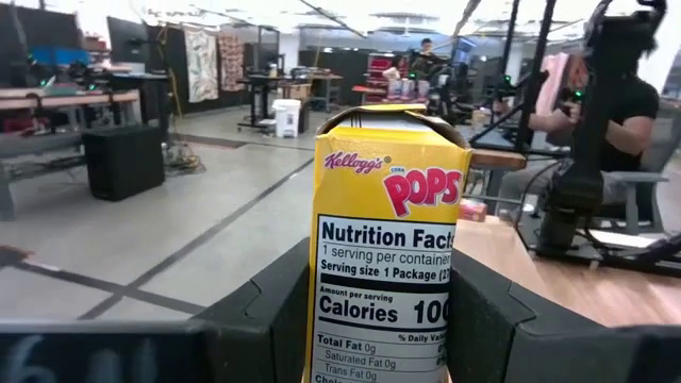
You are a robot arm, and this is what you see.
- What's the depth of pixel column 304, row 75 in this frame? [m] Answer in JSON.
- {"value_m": 5.80}
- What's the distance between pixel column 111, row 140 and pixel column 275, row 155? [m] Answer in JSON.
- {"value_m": 2.16}
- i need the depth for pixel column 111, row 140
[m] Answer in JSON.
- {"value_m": 2.70}
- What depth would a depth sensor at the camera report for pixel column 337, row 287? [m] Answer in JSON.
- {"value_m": 0.08}
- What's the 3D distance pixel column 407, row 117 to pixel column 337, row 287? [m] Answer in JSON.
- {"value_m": 0.05}
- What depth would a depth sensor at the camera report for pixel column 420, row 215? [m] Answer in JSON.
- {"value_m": 0.08}
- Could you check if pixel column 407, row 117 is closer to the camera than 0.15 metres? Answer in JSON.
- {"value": true}
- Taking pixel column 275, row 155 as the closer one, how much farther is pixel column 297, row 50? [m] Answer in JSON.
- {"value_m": 1.05}
